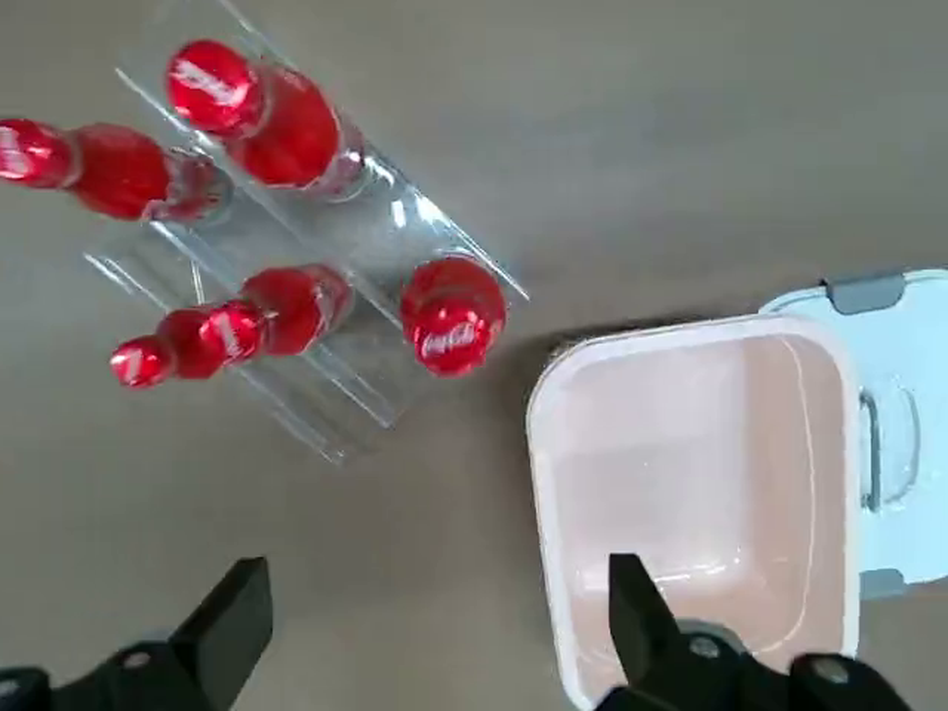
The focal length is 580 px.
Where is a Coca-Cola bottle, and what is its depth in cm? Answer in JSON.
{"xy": [271, 117], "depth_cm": 21.1}
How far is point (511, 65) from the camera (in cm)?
48.6
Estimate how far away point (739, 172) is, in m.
0.507
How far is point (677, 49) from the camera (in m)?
0.484
